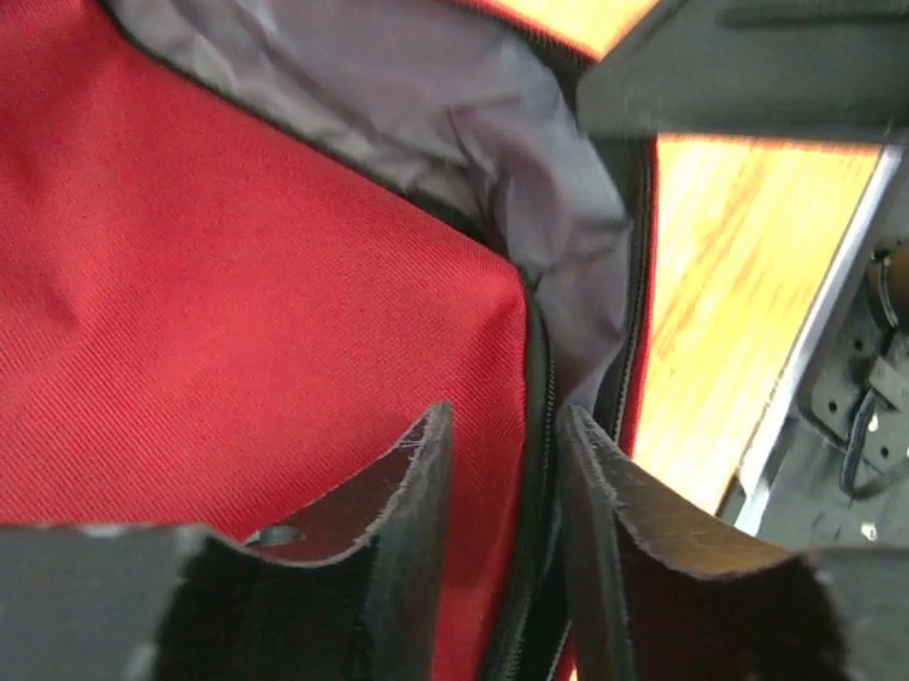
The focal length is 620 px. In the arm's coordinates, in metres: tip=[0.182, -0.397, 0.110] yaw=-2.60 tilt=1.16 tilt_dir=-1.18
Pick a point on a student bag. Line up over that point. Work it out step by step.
Student bag: pixel (182, 284)
Spot straight below the gripper: (469, 430)
Gap right in the picture ≈ -0.080 m
Gap up in the picture ≈ 0.035 m
Picture right, in the arm's axes = (cos(yaw), sin(yaw)) = (cos(-2.60), sin(-2.60)) = (-0.857, -0.516)
Picture up, in the arm's axes = (-sin(yaw), cos(yaw)) = (0.516, -0.857)
Move = gap right × picture right + gap up × picture up = -0.080 × (-0.857, -0.516) + 0.035 × (0.516, -0.857) = (0.087, 0.011) m
New position = tip + move = (0.182, -0.397) + (0.087, 0.011) = (0.269, -0.386) m
Length of the move = √(0.087² + 0.011²) = 0.088 m
Lined up before moving (within 0.02 m)? 0.088 ≥ 0.02, so no
